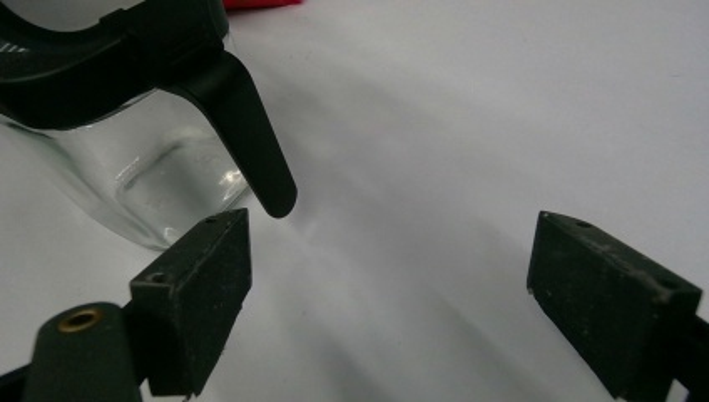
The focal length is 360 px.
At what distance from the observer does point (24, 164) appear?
0.198 metres

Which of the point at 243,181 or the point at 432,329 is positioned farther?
the point at 243,181

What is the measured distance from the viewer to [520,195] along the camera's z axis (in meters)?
0.156

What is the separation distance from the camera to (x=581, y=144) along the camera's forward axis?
0.172m

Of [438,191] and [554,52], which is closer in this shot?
[438,191]

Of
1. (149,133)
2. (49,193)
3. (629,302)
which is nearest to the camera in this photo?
(629,302)

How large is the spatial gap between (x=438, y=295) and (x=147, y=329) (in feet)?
0.316

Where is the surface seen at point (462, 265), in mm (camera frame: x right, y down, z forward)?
(41, 25, 138)

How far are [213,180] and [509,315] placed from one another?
0.142 meters

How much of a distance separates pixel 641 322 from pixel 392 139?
13.6 cm

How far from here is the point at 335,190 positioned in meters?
0.168

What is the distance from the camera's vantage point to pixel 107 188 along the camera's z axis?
0.591 ft

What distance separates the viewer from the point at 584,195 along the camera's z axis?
0.153m

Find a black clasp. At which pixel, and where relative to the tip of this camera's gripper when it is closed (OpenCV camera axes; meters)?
(251, 126), offset (-0.039, -0.029, -0.003)

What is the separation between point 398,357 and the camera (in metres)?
0.119

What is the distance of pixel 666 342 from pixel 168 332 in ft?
0.286

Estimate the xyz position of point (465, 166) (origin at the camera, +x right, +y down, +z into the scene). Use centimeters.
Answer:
(5.2, -1.6, 16.9)

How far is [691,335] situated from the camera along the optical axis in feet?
0.205
